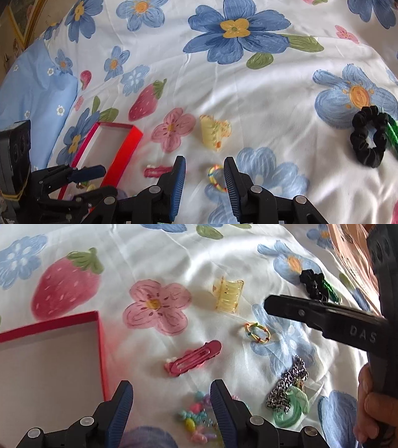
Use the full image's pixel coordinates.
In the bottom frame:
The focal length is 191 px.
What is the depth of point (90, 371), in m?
0.17
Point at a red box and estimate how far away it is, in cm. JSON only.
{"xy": [100, 359], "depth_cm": 14.7}
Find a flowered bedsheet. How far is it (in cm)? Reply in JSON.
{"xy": [174, 254], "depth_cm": 25.4}
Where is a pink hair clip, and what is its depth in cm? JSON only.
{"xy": [193, 357], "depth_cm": 18.3}
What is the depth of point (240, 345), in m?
0.20
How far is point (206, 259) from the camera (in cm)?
26.0
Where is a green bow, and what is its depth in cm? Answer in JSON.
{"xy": [295, 406], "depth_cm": 14.8}
